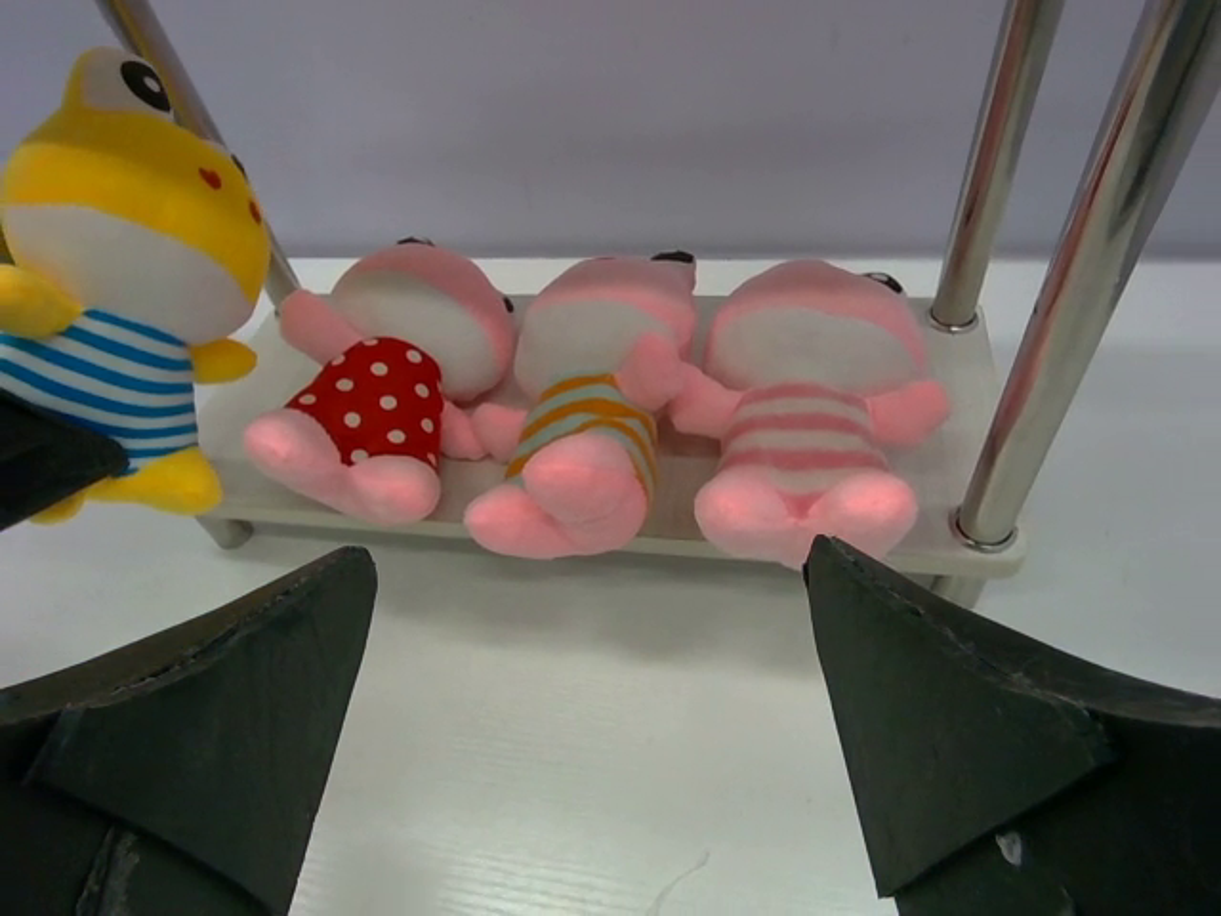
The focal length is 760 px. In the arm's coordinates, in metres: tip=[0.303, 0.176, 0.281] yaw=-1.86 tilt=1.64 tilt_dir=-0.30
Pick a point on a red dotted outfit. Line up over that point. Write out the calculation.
Red dotted outfit: at (374, 399)
Spot straight below the gripper: (695, 905)
Error right in the picture ~ -0.137 m
Error up in the picture ~ 0.204 m
Picture right, in the arm's axes = (cos(yaw), sin(yaw)) = (cos(-1.86), sin(-1.86)) = (-0.285, -0.958)
Picture up, in the arm's axes = (-sin(yaw), cos(yaw)) = (0.958, -0.285)
Move = error right * picture right + error up * picture up = -0.137 * (-0.285, -0.958) + 0.204 * (0.958, -0.285) = (0.234, 0.073) m
Target = tip + move = (0.303, 0.176) + (0.234, 0.073) = (0.537, 0.249) m
Length of the move = sqrt(0.234**2 + 0.073**2) = 0.245 m
Lined up to begin with (within 0.02 m)? 0.245 >= 0.02, so no
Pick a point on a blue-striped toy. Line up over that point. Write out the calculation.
Blue-striped toy: at (128, 214)
Spot straight below the gripper: (695, 905)
Error right in the picture ~ -0.194 m
Error up in the picture ~ 0.197 m
Picture right, in the arm's axes = (cos(yaw), sin(yaw)) = (cos(-1.86), sin(-1.86)) = (-0.285, -0.958)
Picture up, in the arm's axes = (-sin(yaw), cos(yaw)) = (0.958, -0.285)
Move = error right * picture right + error up * picture up = -0.194 * (-0.285, -0.958) + 0.197 * (0.958, -0.285) = (0.244, 0.130) m
Target = tip + move = (0.303, 0.176) + (0.244, 0.130) = (0.547, 0.306) m
Length of the move = sqrt(0.244**2 + 0.130**2) = 0.276 m
Lined up to begin with (within 0.02 m)? 0.276 >= 0.02, so no
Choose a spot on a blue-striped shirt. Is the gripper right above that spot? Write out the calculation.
Blue-striped shirt: at (111, 373)
Spot straight below the gripper: (695, 905)
Error right in the picture ~ -0.221 m
Error up in the picture ~ 0.163 m
Picture right, in the arm's axes = (cos(yaw), sin(yaw)) = (cos(-1.86), sin(-1.86)) = (-0.285, -0.958)
Picture up, in the arm's axes = (-sin(yaw), cos(yaw)) = (0.958, -0.285)
Move = error right * picture right + error up * picture up = -0.221 * (-0.285, -0.958) + 0.163 * (0.958, -0.285) = (0.219, 0.165) m
Target = tip + move = (0.303, 0.176) + (0.219, 0.165) = (0.522, 0.341) m
Length of the move = sqrt(0.219**2 + 0.165**2) = 0.274 m
Lined up (within 0.02 m)? 0.274 >= 0.02, so no
